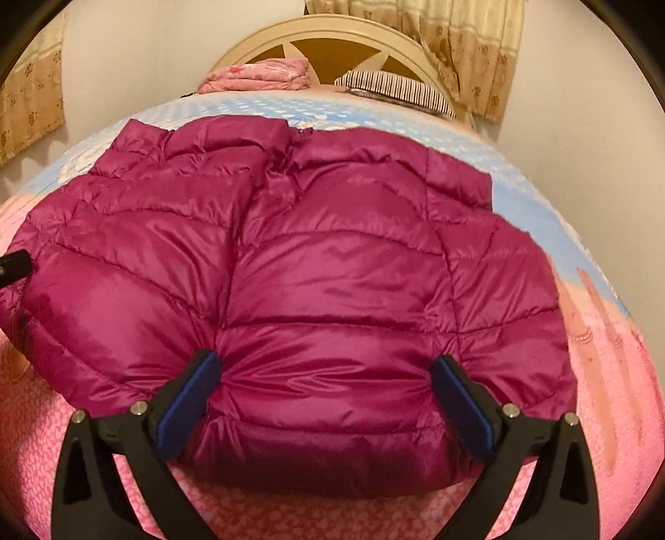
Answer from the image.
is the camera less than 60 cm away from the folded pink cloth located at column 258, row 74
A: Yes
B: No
B

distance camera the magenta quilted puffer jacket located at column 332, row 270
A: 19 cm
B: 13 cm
B

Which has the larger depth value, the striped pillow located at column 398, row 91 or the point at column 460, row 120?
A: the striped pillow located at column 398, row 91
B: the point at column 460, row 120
B

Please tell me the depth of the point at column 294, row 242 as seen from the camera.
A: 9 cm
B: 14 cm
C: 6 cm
B

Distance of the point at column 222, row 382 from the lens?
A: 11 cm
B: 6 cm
A

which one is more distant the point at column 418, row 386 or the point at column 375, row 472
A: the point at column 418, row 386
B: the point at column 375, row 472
A

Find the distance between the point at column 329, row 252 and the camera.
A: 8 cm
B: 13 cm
B

